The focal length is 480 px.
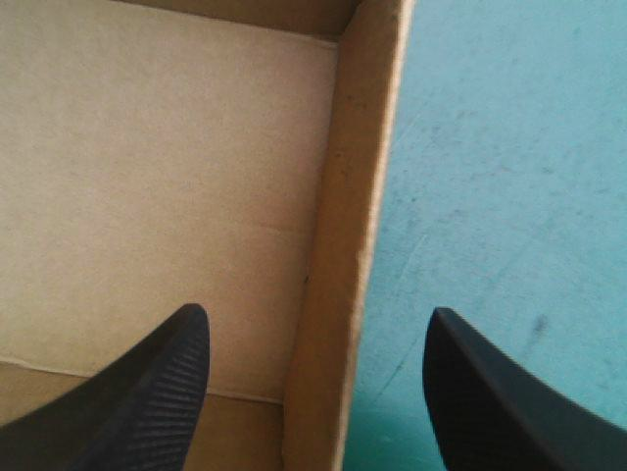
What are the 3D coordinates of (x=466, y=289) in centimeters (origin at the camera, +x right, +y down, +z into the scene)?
(7.6, 3.8, 23.9)

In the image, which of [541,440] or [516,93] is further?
[516,93]

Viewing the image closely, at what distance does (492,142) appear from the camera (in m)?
0.238

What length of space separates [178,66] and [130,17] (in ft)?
0.101

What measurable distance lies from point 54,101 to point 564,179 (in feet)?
0.808

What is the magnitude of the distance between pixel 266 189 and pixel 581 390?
0.184 metres

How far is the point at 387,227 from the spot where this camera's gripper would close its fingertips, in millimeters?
123

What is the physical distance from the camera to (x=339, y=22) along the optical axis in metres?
0.212

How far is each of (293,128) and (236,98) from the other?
0.030 m

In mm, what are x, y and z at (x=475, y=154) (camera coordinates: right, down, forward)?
(80, -29, 238)

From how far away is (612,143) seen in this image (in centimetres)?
23.9

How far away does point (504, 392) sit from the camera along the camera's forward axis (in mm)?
82

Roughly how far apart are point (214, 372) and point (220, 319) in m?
0.025

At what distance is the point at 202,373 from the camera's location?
0.115 meters

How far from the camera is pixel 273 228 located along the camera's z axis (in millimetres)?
233

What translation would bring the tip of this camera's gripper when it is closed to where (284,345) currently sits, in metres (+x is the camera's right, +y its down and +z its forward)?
(-0.015, 0.032, 0.113)

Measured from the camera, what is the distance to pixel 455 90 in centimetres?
23.7

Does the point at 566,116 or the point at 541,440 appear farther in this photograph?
the point at 566,116

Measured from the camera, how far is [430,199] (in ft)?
0.779

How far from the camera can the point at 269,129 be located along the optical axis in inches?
9.09

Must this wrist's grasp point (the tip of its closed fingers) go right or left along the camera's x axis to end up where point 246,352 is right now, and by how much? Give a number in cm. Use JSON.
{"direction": "left", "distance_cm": 3.3}

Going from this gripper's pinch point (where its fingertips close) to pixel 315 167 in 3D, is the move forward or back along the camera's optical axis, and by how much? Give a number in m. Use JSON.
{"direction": "forward", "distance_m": 0.109}

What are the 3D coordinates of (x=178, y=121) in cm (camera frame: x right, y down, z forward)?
(-6.3, -4.3, 22.9)

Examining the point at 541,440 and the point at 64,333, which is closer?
the point at 541,440

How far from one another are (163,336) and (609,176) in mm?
229
